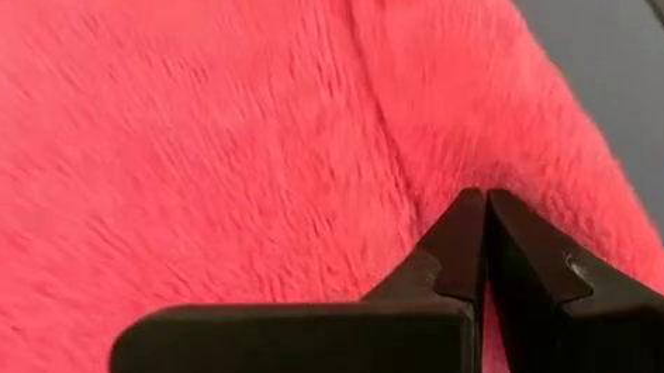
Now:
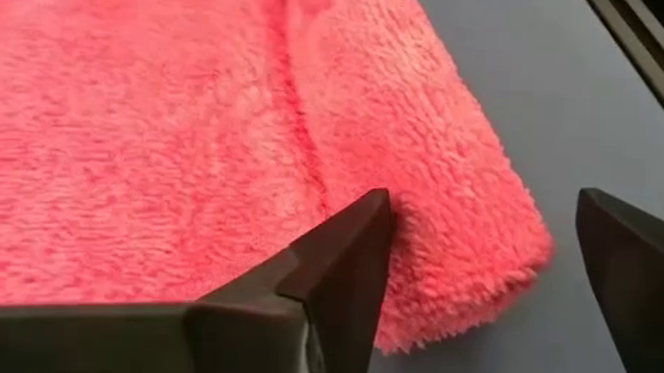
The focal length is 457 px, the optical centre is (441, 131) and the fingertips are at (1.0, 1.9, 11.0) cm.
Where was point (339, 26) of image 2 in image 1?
[433, 29]
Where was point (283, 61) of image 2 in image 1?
[352, 56]
